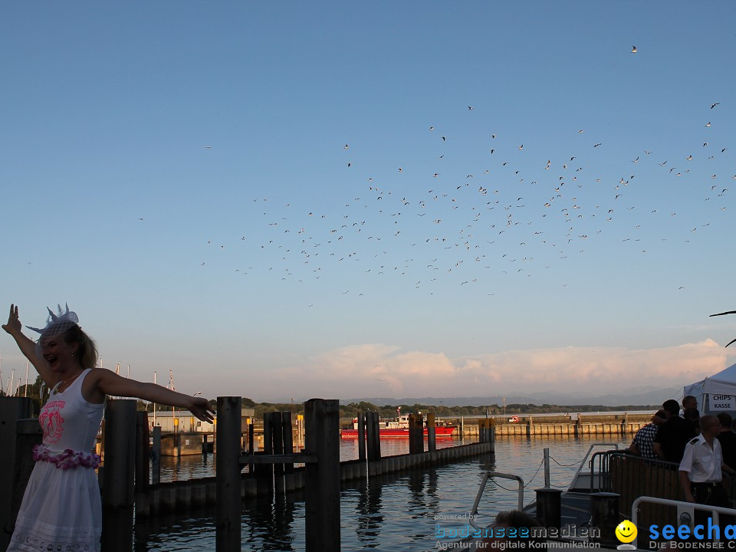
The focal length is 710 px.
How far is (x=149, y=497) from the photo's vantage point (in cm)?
2095

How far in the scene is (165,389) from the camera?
3.86m

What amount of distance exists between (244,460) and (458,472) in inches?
1177

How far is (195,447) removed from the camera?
59084mm

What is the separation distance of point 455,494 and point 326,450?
21067mm

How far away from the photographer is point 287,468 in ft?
89.8

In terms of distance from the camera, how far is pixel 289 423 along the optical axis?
1038 inches

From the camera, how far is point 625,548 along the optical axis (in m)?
5.77

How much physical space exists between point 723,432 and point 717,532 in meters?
4.58

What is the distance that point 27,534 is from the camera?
12.9 feet

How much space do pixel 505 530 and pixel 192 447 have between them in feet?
193

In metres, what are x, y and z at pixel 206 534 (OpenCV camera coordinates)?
(-4.48, 7.19, 19.72)

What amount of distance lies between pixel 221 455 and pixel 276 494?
14.6 m

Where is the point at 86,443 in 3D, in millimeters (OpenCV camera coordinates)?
(-1611, 959, 4074)

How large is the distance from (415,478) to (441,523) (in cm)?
1464

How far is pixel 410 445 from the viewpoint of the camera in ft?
138

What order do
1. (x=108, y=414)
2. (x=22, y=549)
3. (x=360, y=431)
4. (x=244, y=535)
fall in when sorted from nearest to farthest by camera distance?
(x=22, y=549)
(x=108, y=414)
(x=244, y=535)
(x=360, y=431)

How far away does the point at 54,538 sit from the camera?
153 inches

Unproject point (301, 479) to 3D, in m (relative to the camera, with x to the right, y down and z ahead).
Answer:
(-2.76, 8.49, 29.53)

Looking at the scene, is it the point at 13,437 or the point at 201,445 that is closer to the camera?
the point at 13,437

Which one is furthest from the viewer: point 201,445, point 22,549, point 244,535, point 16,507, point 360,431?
point 201,445

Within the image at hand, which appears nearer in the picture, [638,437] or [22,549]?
[22,549]

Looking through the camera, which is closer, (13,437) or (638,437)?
(13,437)
